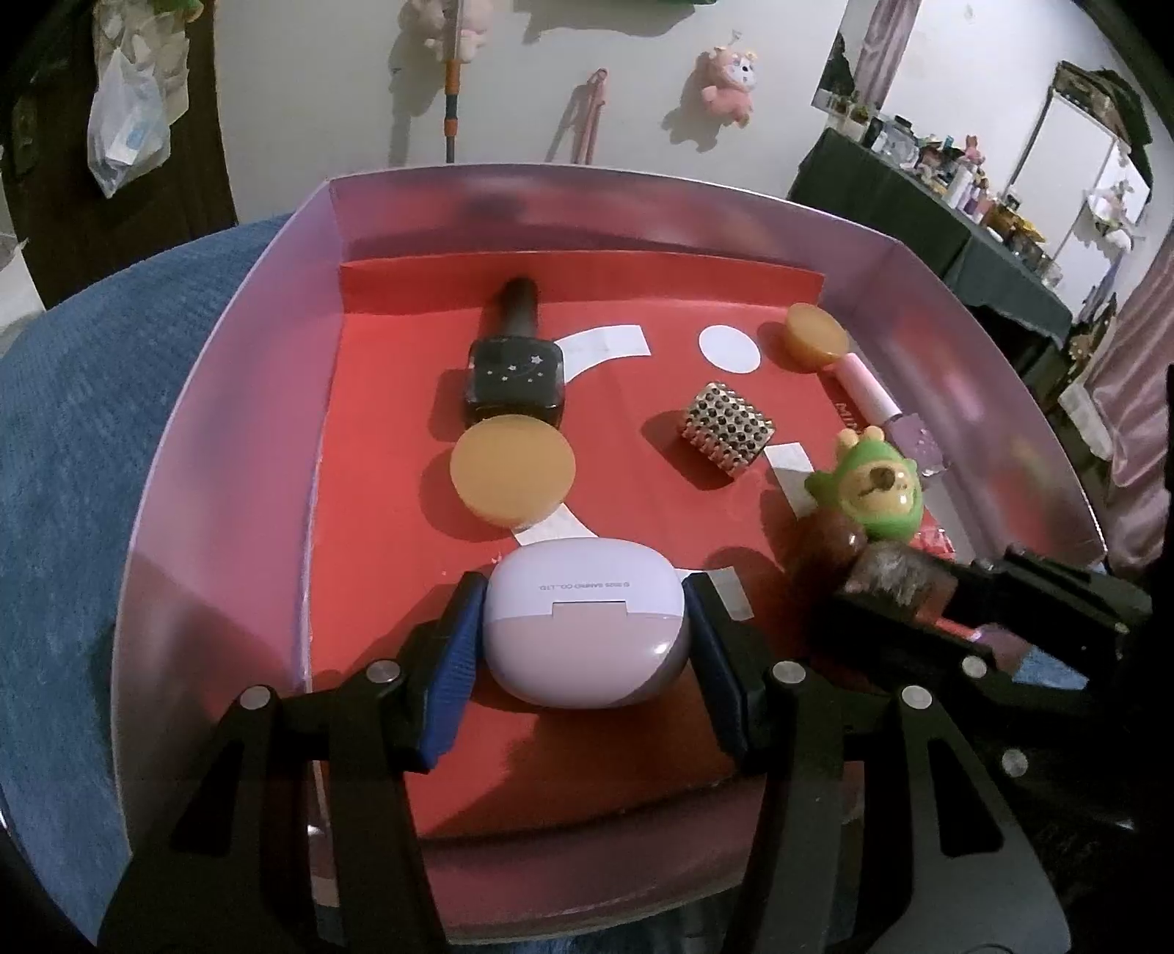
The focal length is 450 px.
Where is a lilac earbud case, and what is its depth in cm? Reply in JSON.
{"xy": [585, 622], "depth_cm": 9.7}
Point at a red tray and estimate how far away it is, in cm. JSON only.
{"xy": [382, 441], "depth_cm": 14.9}
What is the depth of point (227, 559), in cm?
8.1
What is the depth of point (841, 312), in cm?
25.2
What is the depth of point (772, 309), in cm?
22.8
